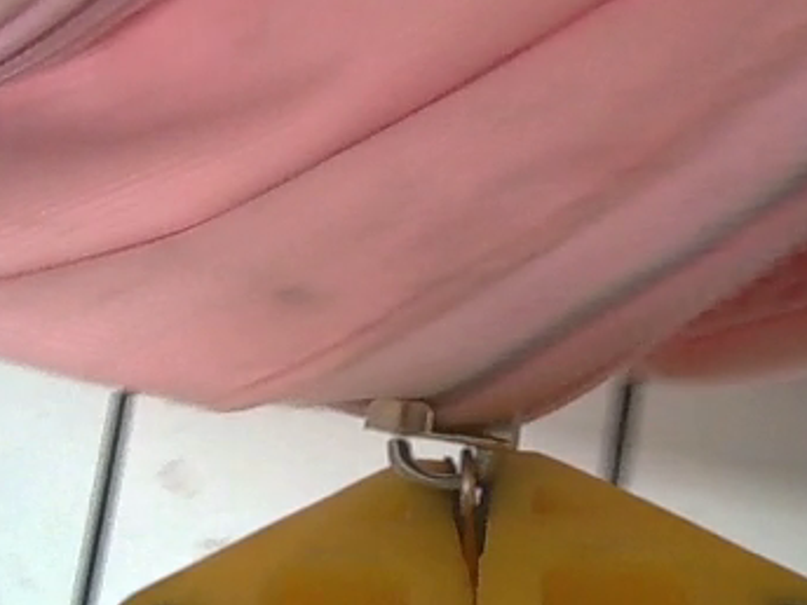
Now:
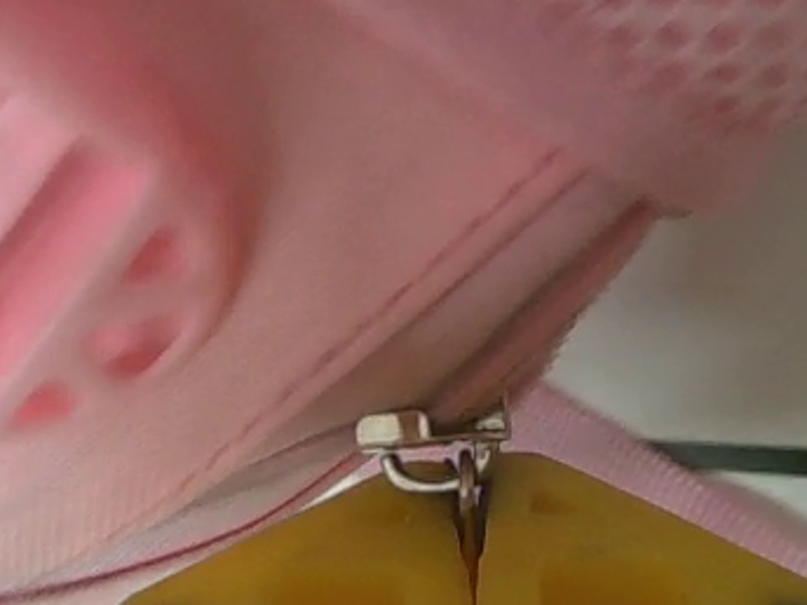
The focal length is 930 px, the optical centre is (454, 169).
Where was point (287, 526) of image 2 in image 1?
on the gripper
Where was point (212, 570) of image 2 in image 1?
on the gripper
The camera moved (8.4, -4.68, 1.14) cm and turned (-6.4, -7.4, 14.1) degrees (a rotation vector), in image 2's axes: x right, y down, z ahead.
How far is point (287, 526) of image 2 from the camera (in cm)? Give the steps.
Same point in image 1: it moves with the camera, so can't triangulate
Depth ≈ 7.5 cm
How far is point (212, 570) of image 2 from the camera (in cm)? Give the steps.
Same point in image 1: it moves with the camera, so can't triangulate
Depth ≈ 6.8 cm
